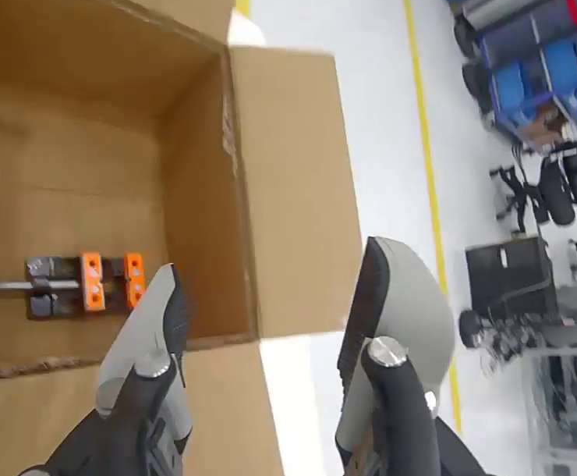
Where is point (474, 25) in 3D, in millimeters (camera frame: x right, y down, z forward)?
(1700, -1914, 3476)

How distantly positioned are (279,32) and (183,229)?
1.710 m

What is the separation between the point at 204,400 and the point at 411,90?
2.896 m

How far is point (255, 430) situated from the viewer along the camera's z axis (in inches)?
11.96

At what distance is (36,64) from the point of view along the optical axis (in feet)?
1.193

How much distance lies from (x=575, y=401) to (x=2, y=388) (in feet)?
14.264

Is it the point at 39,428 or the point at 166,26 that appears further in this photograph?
the point at 166,26

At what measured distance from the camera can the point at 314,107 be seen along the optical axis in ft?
1.366

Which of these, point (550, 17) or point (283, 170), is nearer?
point (283, 170)

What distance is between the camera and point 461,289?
259.3cm

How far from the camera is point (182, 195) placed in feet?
1.415

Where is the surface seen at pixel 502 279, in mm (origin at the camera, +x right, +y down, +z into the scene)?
(1392, 297, 2506)

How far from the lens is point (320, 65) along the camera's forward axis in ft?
1.421

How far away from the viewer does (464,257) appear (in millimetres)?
2720

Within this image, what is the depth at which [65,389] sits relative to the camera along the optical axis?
237 millimetres

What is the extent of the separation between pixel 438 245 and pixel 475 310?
52.7 cm

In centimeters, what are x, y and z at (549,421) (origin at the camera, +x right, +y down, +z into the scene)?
(217.3, 154.9, 314.8)

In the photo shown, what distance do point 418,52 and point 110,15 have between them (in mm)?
3104

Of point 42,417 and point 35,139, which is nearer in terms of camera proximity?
point 42,417

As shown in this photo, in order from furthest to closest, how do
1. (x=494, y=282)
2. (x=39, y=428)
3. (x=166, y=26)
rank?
(x=494, y=282) > (x=166, y=26) > (x=39, y=428)

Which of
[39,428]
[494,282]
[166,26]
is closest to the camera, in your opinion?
[39,428]

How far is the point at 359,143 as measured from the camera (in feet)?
6.991

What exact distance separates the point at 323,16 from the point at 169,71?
6.757ft
